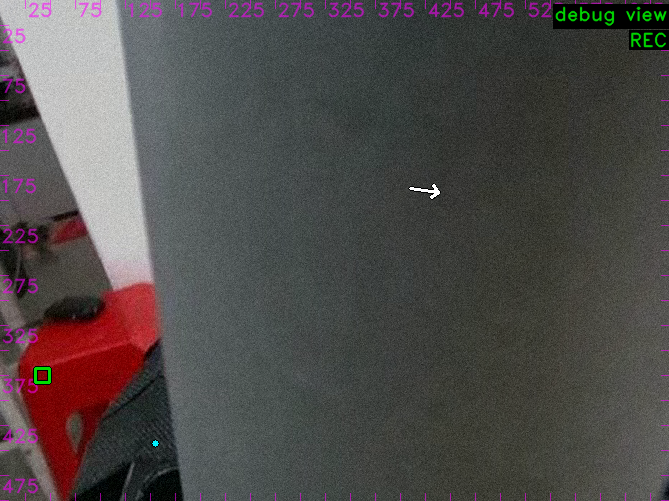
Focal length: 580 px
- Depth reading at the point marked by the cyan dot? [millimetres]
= 68
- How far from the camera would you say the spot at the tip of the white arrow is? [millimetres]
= 42
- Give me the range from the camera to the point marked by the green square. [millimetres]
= 900
